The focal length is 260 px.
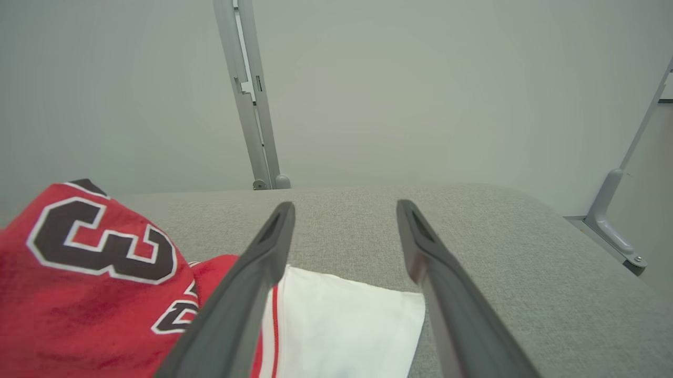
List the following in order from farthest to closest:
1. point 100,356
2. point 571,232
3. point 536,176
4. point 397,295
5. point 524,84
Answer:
point 536,176 > point 524,84 > point 571,232 > point 397,295 > point 100,356

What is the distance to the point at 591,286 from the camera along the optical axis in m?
0.22

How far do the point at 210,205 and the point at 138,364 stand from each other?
24.9 centimetres

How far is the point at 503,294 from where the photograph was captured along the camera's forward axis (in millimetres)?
219

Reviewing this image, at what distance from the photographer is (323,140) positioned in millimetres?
670

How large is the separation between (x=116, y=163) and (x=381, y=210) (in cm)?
76.5

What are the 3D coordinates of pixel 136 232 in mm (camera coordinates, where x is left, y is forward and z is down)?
(138, 177, 30)

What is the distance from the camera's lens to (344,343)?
0.574 feet

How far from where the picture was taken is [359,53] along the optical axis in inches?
22.31

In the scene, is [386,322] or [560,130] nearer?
[386,322]

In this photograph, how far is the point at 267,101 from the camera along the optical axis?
62.6 cm

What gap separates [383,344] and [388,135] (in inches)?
21.35

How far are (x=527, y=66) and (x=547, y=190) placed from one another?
34.5 centimetres

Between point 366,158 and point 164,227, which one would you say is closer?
point 164,227

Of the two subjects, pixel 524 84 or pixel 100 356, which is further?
pixel 524 84

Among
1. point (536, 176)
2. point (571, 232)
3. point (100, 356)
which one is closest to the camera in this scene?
point (100, 356)

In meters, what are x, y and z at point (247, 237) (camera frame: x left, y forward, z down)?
(0.101, 0.295, 0.054)

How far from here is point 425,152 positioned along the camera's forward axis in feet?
2.20

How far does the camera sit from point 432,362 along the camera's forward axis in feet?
0.57

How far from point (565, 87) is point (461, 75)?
239 mm

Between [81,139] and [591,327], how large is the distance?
3.375 feet

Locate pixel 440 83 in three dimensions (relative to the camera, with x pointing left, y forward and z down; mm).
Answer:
(-234, 588, -240)

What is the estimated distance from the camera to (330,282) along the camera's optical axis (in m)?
0.22
